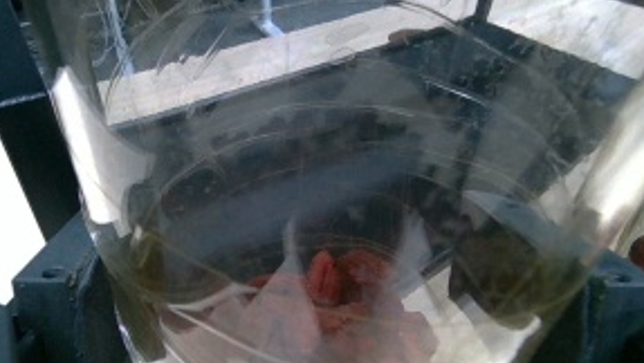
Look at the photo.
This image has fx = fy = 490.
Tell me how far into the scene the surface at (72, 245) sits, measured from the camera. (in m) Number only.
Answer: 0.075
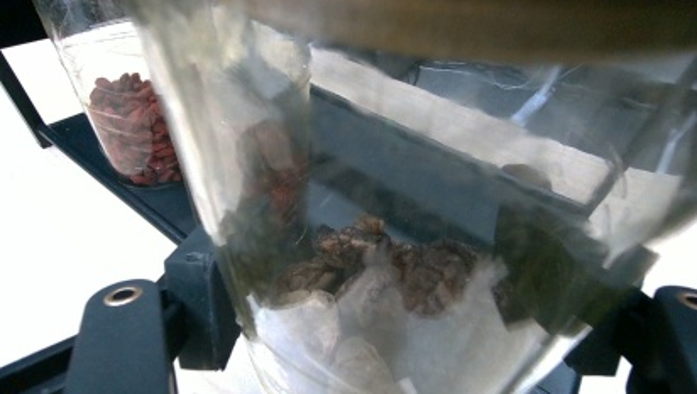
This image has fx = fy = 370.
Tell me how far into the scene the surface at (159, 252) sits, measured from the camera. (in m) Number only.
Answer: 0.228
